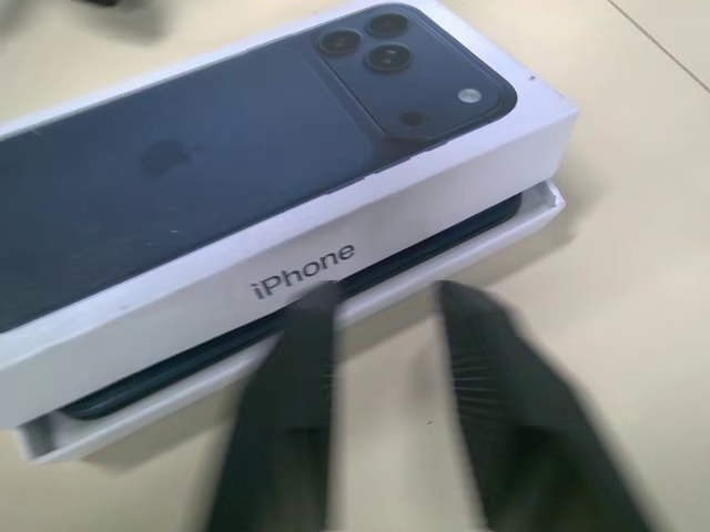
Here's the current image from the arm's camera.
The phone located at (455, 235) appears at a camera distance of 13 centimetres.
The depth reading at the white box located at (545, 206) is 13 centimetres.
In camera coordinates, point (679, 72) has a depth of 20 centimetres.
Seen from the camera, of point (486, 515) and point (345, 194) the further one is point (345, 194).
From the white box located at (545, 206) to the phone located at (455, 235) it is 3 centimetres.
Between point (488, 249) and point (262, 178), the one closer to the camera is point (262, 178).
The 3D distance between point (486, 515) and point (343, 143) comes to 8 centimetres.
